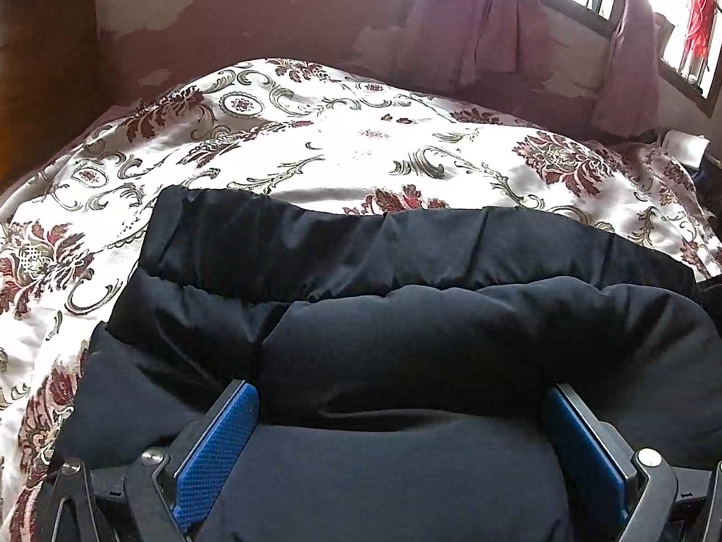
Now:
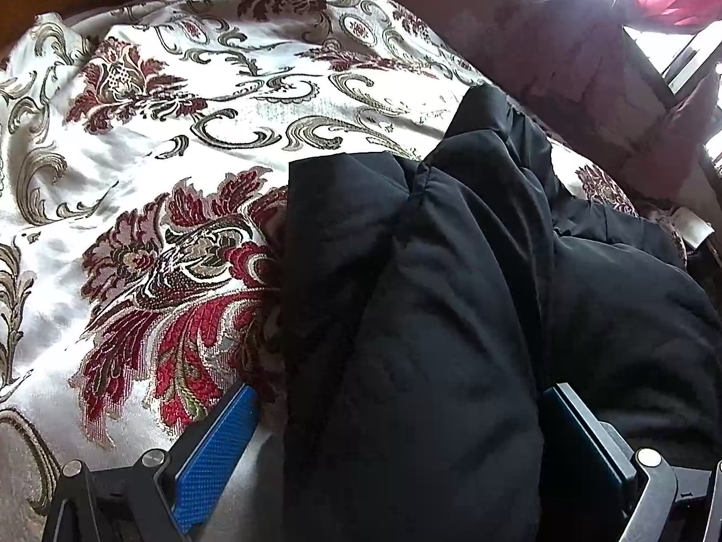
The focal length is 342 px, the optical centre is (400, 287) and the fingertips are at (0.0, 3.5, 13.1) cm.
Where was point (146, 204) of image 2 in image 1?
[38, 389]
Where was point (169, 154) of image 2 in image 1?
[51, 334]
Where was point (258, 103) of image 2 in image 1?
[114, 251]
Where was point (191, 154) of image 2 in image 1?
[63, 329]
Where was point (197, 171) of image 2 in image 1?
[63, 348]
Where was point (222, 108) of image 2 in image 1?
[90, 266]
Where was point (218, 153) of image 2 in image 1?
[79, 320]
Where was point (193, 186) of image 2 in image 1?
[62, 364]
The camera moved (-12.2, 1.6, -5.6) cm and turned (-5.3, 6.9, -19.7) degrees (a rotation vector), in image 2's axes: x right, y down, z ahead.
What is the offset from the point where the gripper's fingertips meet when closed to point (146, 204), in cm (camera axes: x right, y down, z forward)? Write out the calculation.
In image 1: (38, 389)
Lens distortion: too large to triangulate
Depth ≈ 14.9 cm
Right of the camera ≈ -14.3 cm
Down from the camera ≈ -4.7 cm
Offset = (right, down, depth) - fingertips = (-14.3, -4.7, 14.9) - (0.0, 3.5, 13.1) = (-14.3, -8.2, 1.8) cm
Would closing now pinch that exact spot? no
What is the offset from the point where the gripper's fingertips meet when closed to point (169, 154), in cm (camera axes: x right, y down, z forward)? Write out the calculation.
In image 1: (51, 334)
Lens distortion: too large to triangulate
Depth ≈ 17.5 cm
Right of the camera ≈ -15.3 cm
Down from the camera ≈ -8.8 cm
Offset = (right, down, depth) - fingertips = (-15.3, -8.8, 17.5) - (0.0, 3.5, 13.1) = (-15.3, -12.3, 4.4) cm
Would closing now pinch that exact spot? no
